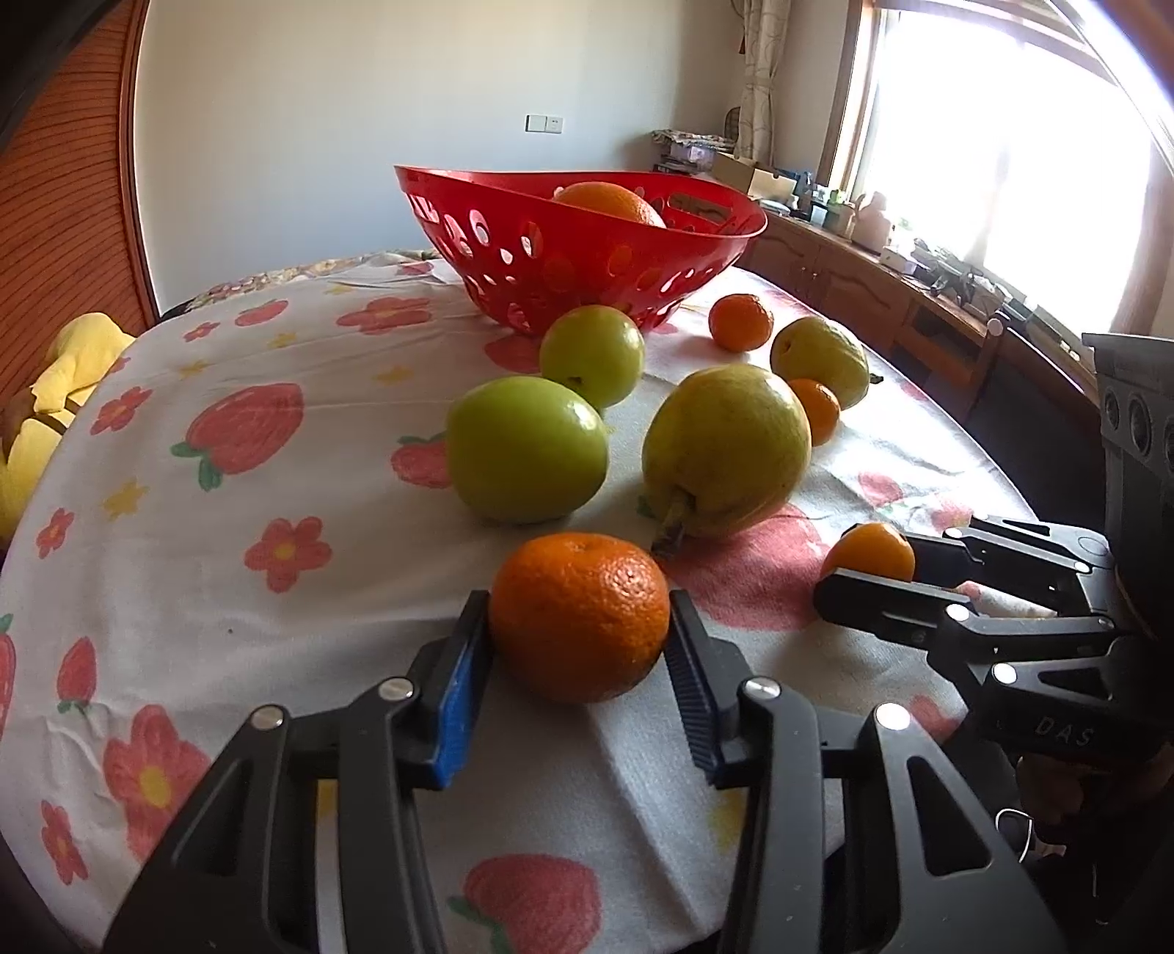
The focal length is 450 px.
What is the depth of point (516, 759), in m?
0.101
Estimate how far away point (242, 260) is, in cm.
139.8
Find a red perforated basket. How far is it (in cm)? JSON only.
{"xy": [532, 260], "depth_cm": 19.2}
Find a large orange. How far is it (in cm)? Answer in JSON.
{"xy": [577, 604], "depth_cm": 9.1}
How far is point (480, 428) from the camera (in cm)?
13.2
